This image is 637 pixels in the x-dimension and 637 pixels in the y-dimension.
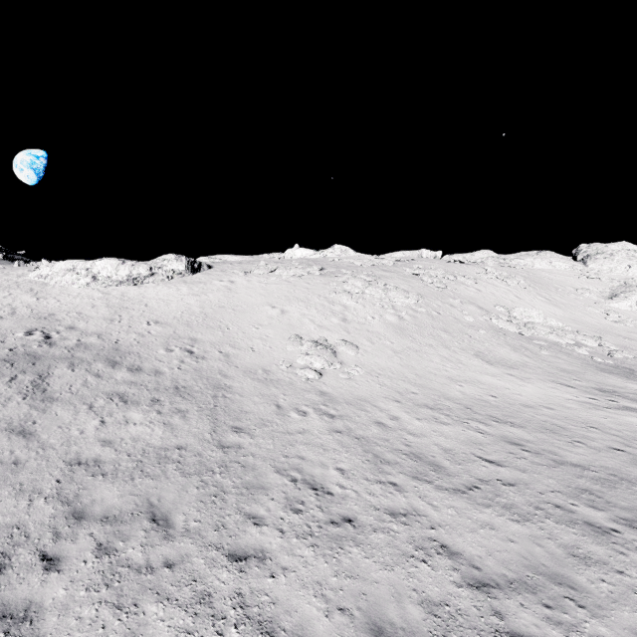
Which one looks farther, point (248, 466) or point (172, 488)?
point (248, 466)

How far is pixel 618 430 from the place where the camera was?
45.0 ft

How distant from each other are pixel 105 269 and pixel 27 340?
13110 mm

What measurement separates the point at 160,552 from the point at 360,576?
4296 millimetres

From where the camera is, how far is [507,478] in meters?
10.2

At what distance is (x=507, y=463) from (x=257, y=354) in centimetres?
1265

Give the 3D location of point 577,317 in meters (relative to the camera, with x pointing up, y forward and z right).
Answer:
(0.15, 32.94, 26.81)

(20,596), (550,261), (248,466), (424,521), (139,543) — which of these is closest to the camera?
(20,596)

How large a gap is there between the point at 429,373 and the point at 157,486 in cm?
1437

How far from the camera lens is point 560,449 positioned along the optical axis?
12086 millimetres

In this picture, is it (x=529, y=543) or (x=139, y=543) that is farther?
(x=529, y=543)

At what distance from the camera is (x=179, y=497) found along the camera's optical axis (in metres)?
8.39

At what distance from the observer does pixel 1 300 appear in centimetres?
2303

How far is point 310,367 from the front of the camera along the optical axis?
17359mm

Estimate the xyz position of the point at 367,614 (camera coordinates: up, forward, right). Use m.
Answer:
(-5.57, 6.00, 0.93)

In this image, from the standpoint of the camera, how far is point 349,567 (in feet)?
22.6

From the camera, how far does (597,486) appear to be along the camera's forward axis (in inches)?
398

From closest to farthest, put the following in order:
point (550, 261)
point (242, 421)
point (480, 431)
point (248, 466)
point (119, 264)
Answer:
1. point (248, 466)
2. point (242, 421)
3. point (480, 431)
4. point (119, 264)
5. point (550, 261)

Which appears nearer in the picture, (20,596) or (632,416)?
(20,596)

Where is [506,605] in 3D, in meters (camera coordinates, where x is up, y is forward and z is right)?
(-5.72, 6.34, 3.74)

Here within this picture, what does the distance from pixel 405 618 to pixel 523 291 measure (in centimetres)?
3970

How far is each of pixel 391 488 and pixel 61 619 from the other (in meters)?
7.67

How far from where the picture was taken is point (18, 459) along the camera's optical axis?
8969 mm
